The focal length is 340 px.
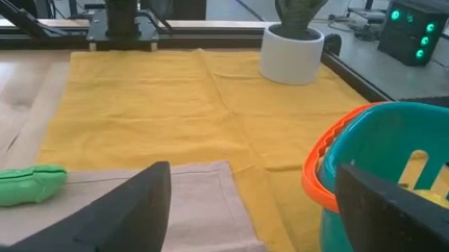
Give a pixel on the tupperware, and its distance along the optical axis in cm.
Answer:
(389, 144), 30.8 cm

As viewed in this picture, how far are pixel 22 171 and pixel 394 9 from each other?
12.195 ft

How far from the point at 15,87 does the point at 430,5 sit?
355.3 cm

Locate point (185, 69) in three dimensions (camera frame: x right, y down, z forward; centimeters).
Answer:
(-6.6, -9.4, 56.2)

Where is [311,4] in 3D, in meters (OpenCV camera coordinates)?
(0.129, -0.178, 0.500)

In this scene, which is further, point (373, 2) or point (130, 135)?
point (373, 2)

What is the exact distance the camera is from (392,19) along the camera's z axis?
131.34 inches

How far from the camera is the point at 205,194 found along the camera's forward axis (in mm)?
317

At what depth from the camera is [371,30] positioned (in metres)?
3.75

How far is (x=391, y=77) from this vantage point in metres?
2.88

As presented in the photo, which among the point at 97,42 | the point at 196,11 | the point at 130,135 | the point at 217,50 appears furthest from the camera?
the point at 196,11

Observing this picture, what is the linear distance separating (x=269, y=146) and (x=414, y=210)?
322 mm

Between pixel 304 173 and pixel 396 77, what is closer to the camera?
pixel 304 173

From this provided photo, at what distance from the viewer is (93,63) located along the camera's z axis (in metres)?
0.55

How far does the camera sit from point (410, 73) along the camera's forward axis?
117.83 inches

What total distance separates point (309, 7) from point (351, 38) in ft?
11.85

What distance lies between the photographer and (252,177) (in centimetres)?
34.3

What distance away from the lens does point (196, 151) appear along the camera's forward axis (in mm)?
373
